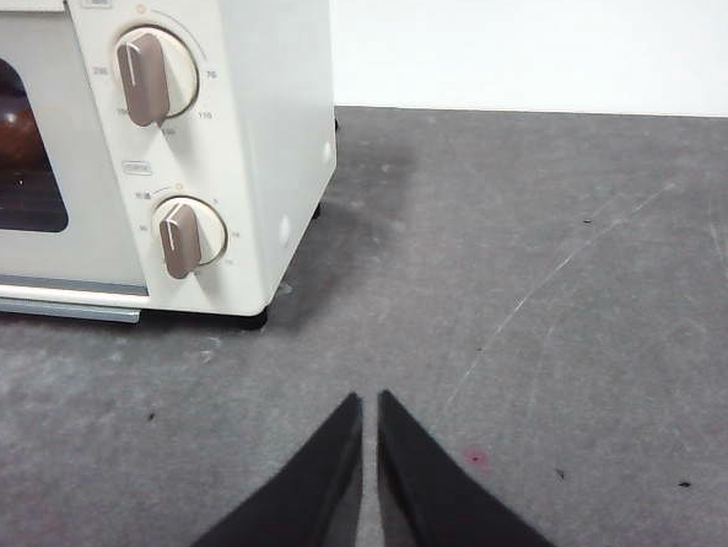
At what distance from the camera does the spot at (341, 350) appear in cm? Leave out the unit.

31.2

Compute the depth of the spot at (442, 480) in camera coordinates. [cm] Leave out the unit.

8.2

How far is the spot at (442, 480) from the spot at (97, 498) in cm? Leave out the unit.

20.7

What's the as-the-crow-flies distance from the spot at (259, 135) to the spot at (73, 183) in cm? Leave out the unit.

9.3

